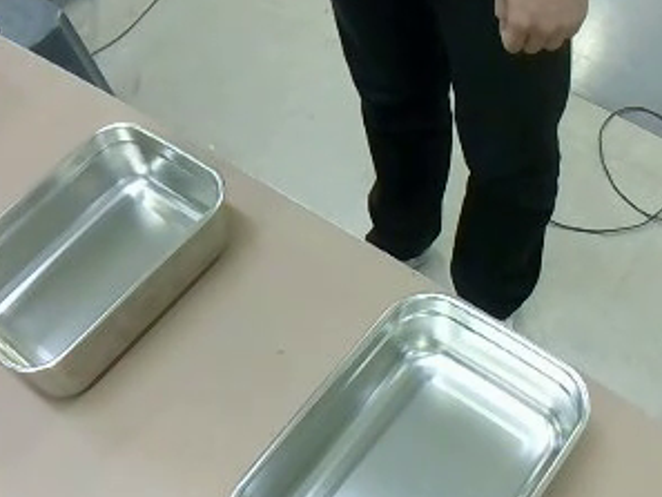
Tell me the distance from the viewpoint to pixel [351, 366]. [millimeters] About 437 mm
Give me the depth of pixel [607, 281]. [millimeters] About 1539 mm
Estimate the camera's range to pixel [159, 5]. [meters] About 2.289 m
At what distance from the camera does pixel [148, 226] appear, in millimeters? About 576 mm
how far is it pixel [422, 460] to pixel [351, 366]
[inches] About 2.9 in
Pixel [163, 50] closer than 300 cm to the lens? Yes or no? Yes
